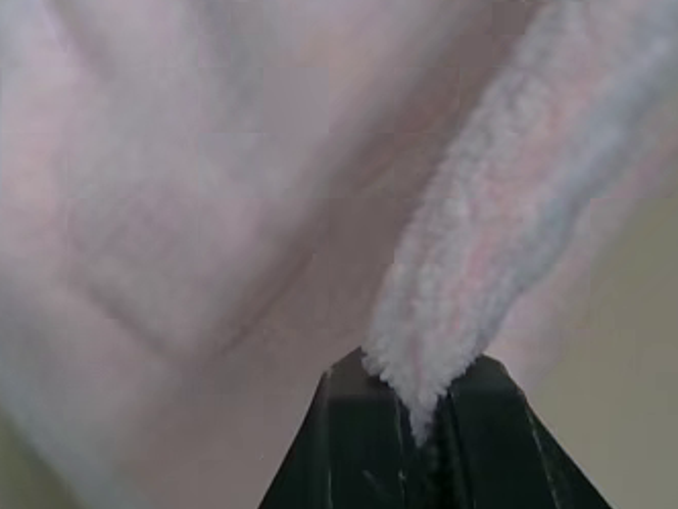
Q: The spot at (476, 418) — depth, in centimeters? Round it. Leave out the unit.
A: 7
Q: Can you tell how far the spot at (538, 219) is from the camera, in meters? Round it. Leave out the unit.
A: 0.08
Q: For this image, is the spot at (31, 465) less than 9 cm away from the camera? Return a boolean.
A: False
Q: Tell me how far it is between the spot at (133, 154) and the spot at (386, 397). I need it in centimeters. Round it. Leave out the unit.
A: 13
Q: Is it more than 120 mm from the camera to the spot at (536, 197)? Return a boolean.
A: False
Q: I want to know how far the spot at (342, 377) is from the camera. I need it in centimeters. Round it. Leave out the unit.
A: 8
